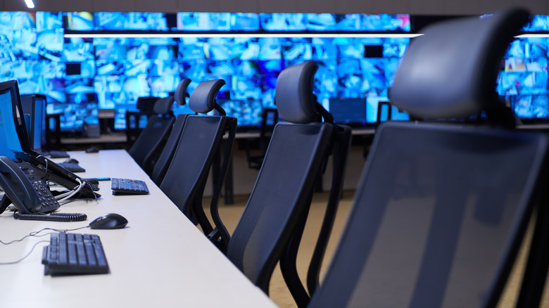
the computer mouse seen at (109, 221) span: 0.1 m.
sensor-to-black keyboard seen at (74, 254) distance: 2.1 m.
